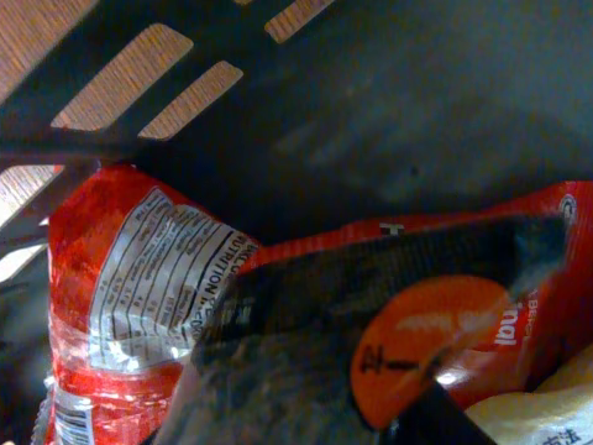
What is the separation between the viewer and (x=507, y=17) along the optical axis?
95mm

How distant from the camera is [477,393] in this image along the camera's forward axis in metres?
0.09

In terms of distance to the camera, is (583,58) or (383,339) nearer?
(383,339)

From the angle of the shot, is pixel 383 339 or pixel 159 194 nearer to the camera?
pixel 383 339

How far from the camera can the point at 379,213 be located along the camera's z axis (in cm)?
11.4

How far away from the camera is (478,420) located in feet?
0.29

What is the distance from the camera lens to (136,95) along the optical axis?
0.08 m

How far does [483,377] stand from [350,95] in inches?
3.04

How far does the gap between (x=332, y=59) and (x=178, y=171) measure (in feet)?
0.17

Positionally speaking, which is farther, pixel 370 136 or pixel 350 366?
pixel 370 136

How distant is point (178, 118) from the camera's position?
9.4 cm

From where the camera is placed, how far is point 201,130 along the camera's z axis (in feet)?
0.35

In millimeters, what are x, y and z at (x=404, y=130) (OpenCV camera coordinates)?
(29, -25, 107)

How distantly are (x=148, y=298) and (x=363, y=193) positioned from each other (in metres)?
0.06

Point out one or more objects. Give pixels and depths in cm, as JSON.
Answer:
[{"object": "red packet", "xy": [111, 297], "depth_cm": 8.6}]

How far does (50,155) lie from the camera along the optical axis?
0.248ft

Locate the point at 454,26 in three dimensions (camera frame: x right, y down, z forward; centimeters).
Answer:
(4.0, -4.9, 9.8)

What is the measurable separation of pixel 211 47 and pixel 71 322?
0.07 meters
